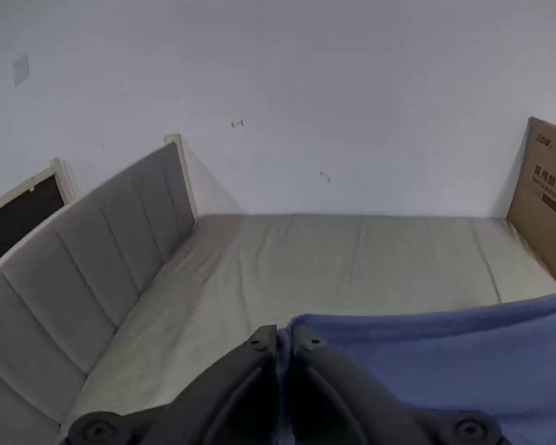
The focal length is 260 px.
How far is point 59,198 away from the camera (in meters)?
1.143

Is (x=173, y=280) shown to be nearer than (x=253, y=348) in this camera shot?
No

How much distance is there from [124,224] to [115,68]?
726mm

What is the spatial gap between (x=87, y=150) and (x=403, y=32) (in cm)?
147.7

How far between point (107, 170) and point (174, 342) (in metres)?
0.969

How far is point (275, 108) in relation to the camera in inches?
34.90

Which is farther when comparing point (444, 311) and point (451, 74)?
point (451, 74)

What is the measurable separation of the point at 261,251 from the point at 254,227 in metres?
0.170

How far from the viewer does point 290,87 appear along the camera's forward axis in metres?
0.838

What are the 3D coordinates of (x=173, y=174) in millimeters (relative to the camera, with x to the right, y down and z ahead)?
(-406, -186, 941)

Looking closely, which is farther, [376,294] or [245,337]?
[376,294]

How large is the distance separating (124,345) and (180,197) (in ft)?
1.978

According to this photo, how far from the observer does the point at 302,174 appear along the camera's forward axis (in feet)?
3.299

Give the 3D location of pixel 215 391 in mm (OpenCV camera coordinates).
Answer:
(-19, 49, 64)

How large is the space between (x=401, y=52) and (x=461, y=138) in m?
0.411

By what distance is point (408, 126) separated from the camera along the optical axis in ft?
2.765

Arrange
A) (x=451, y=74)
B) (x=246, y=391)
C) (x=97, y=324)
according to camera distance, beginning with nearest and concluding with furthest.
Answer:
(x=246, y=391) → (x=97, y=324) → (x=451, y=74)

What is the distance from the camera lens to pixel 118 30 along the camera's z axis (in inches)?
29.28

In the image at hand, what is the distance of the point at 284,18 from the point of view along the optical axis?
707 mm

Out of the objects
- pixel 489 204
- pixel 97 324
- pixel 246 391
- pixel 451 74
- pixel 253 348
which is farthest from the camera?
pixel 489 204

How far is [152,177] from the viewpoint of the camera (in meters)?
0.807

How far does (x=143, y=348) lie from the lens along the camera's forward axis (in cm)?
56.0

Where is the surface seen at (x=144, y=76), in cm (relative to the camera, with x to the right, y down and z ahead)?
(-54.4, -59.0, 85.6)
